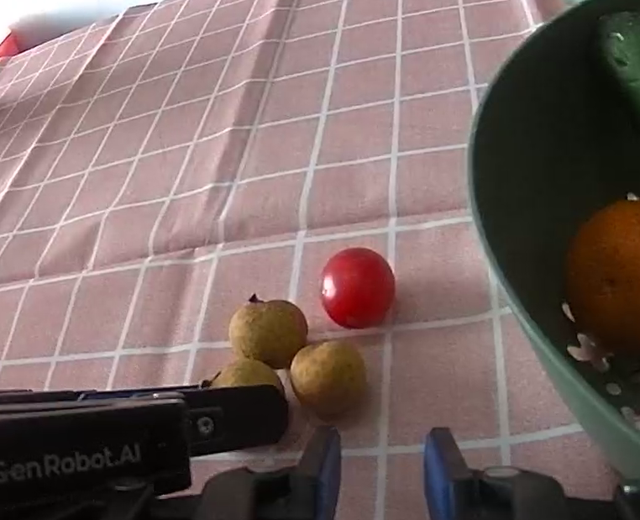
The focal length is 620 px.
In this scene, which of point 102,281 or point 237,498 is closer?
point 237,498

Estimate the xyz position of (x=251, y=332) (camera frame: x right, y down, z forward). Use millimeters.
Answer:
(-23, 24, 213)

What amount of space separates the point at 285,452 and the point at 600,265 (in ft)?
0.38

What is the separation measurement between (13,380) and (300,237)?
0.504 ft

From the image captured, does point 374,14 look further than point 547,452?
Yes

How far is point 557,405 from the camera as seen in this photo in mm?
181

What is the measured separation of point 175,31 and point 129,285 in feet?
0.90

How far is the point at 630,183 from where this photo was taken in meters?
0.21

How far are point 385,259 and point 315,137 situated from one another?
0.315 ft

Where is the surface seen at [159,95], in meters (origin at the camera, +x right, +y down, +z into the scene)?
(-0.110, -0.111, 0.408)

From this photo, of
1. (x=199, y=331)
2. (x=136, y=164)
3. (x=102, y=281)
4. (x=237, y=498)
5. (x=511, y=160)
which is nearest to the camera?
(x=237, y=498)

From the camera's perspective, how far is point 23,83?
0.54 meters

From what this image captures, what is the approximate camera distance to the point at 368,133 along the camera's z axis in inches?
11.86

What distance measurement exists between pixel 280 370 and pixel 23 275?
189mm

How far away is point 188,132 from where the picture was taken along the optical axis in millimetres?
361

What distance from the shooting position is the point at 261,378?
0.664 ft

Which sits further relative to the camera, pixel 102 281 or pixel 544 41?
pixel 102 281

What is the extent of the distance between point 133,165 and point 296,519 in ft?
0.98

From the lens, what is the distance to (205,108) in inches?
14.64

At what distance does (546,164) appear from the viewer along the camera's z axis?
0.586 feet

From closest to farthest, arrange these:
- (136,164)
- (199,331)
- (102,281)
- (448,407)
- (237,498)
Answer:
(237,498)
(448,407)
(199,331)
(102,281)
(136,164)

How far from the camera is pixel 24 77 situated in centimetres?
55.2

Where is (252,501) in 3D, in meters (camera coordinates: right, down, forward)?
(-0.011, 0.038, 0.094)
